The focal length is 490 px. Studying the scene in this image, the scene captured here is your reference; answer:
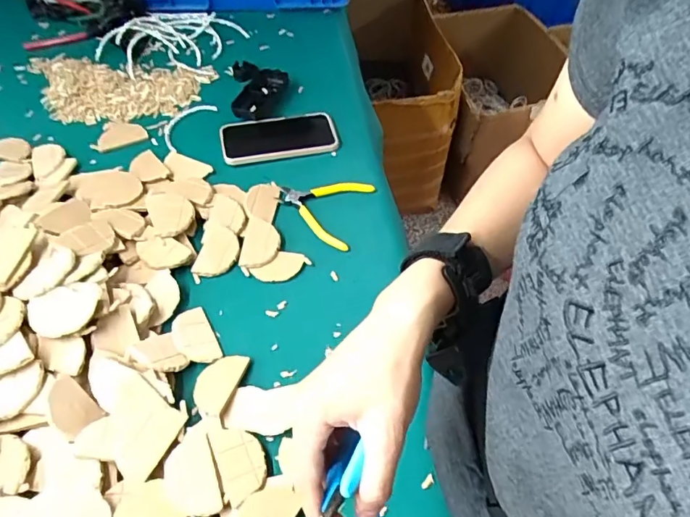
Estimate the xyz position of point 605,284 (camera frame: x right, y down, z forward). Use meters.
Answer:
(0.102, 0.010, 0.191)

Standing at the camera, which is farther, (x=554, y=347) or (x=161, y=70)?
(x=161, y=70)

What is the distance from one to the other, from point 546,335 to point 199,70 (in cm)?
73.5

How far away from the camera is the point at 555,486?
25.4 centimetres

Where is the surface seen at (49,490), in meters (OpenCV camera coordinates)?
(-0.248, 0.195, 0.410)

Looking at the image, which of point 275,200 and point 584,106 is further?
point 275,200

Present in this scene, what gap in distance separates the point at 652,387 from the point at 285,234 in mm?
482

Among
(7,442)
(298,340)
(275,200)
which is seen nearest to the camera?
(7,442)

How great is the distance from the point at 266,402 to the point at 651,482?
0.373 m

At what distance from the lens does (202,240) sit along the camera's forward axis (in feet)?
1.977

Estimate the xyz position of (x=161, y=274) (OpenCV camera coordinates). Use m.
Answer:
(-0.209, 0.018, 0.553)

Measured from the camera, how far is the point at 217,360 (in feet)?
1.693

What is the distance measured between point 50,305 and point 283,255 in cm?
24.7

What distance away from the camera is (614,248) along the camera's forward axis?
7.45 inches

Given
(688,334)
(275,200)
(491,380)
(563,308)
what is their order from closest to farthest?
(688,334), (563,308), (491,380), (275,200)

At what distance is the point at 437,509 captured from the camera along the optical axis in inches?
17.40

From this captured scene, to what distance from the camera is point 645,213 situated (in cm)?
18.1

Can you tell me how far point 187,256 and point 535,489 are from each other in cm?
44.4

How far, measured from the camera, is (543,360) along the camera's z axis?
9.03 inches

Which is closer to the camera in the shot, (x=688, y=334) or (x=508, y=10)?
(x=688, y=334)

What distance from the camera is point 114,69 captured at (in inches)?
31.46

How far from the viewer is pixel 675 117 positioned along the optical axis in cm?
17.4

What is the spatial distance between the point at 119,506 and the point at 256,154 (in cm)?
45.0
